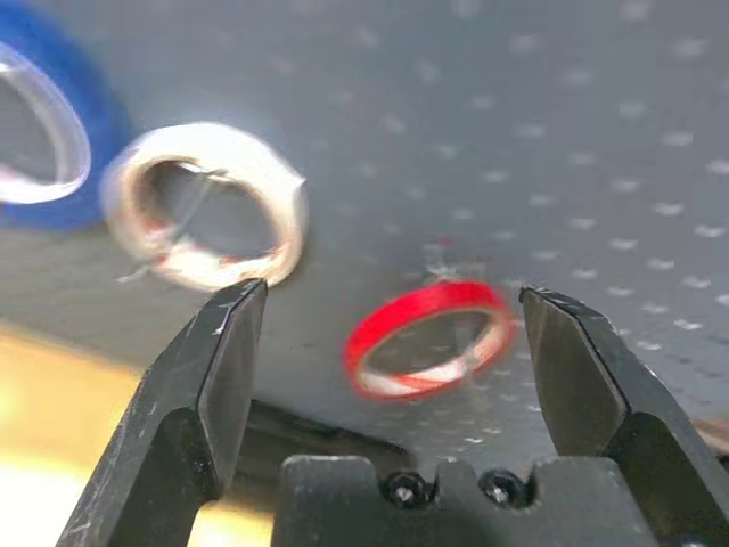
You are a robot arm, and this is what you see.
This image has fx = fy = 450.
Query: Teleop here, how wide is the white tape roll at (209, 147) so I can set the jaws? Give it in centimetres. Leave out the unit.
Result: 9.5
